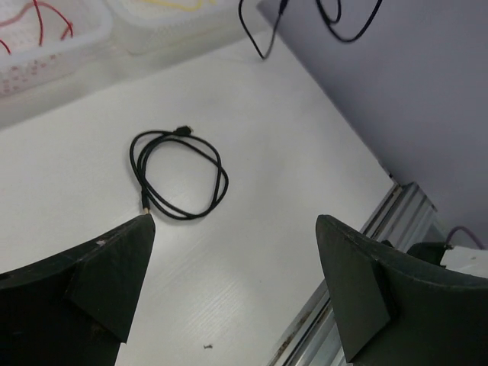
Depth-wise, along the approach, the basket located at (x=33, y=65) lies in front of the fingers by 23.6 centimetres.
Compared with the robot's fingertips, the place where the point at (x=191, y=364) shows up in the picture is lower.
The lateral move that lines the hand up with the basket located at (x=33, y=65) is 23.4 centimetres to the left.
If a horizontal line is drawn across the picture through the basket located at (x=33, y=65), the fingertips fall below it.
